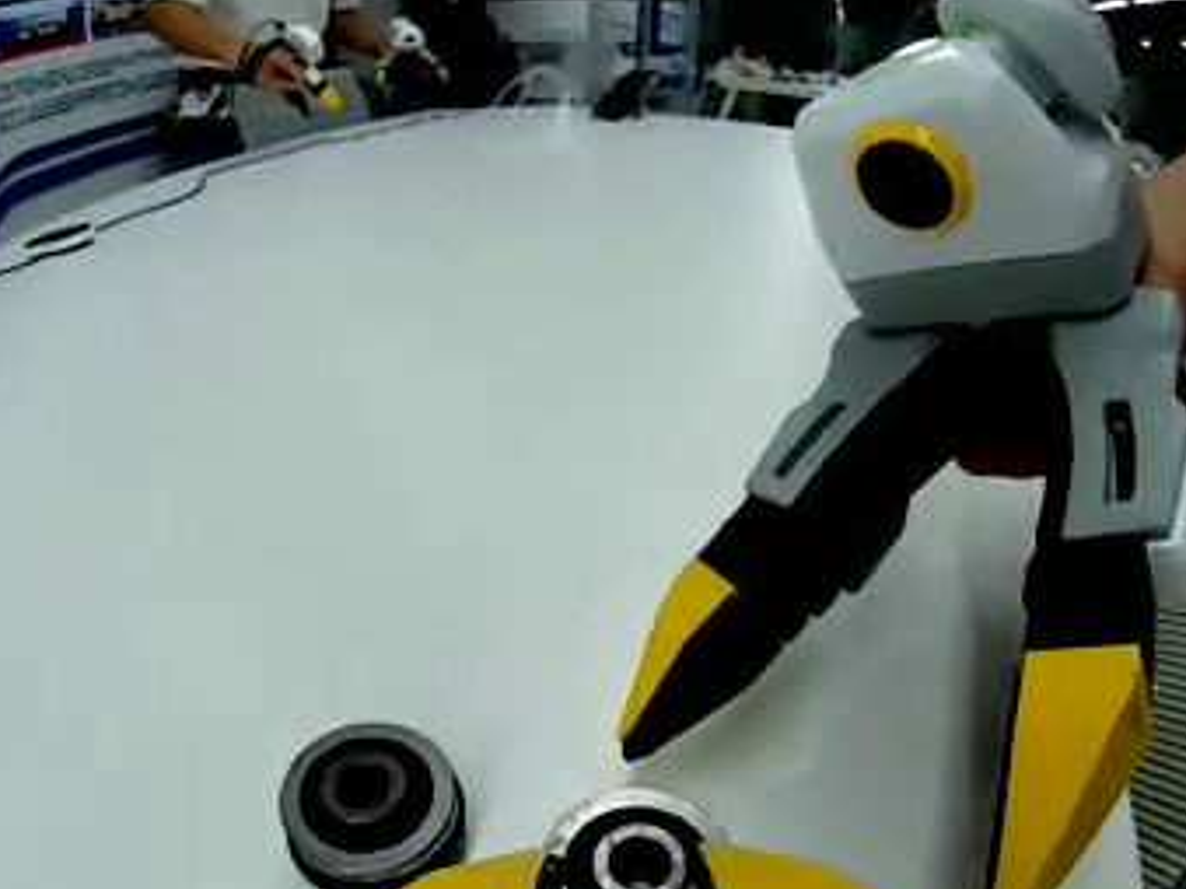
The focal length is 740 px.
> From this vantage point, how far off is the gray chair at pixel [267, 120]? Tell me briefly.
1240 millimetres, roughly.
